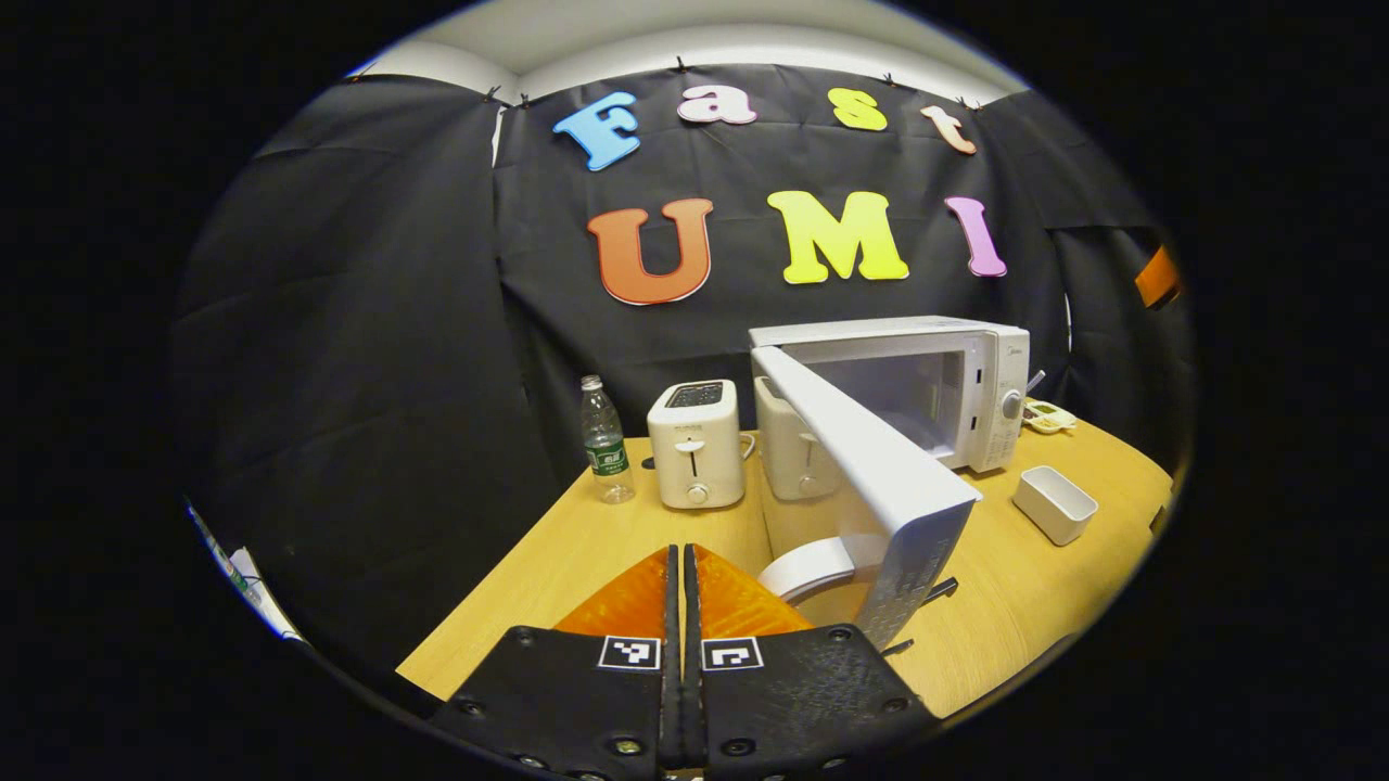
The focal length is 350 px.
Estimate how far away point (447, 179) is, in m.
0.533
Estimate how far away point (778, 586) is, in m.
0.118
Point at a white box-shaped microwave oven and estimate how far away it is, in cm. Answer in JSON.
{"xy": [933, 370], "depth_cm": 45.7}
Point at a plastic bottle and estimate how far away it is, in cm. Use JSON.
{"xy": [604, 448], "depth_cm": 49.0}
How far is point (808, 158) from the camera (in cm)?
69.9
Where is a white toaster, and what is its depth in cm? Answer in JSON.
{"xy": [691, 419], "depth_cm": 44.0}
